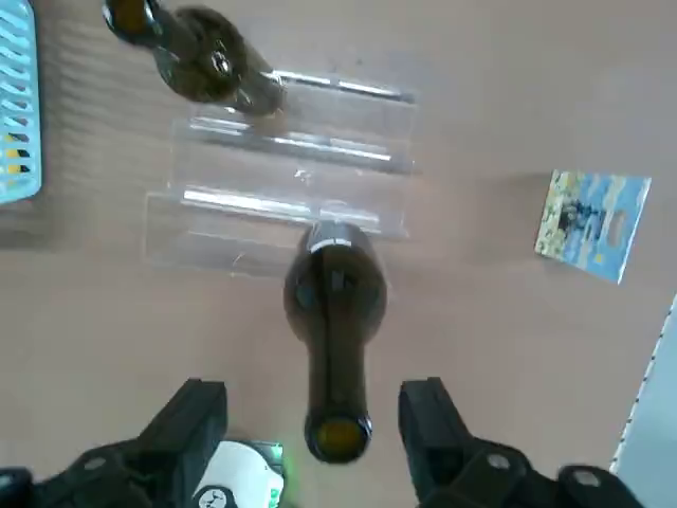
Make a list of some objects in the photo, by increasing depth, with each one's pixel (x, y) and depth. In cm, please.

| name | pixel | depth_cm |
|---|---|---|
| brown glass bottle | [197, 52] | 28.4 |
| light blue plastic basket | [20, 142] | 51.0 |

